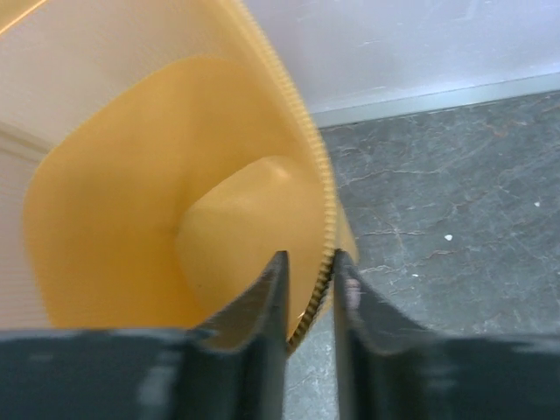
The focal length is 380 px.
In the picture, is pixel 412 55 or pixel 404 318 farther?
pixel 412 55

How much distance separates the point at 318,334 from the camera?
420 mm

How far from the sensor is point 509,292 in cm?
36.5

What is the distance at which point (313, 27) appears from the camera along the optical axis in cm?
34.2

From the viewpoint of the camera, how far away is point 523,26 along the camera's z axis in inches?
13.21

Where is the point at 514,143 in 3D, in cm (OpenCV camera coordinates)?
(25.8, -7.3, 39.2)

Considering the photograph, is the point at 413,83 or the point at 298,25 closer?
the point at 298,25

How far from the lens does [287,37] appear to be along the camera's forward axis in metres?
0.356

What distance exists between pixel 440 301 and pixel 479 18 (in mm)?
278

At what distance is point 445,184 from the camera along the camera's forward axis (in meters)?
0.408

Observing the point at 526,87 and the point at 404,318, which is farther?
the point at 526,87

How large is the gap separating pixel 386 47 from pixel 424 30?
39 mm

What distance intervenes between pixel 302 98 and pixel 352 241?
18.1 cm

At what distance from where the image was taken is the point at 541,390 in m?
0.028

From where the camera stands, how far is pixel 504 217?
38.1 cm

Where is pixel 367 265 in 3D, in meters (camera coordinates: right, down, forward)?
(0.098, 0.062, 0.418)

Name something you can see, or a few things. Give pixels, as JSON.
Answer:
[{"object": "bin", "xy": [114, 201]}]

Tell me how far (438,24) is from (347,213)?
0.214 m
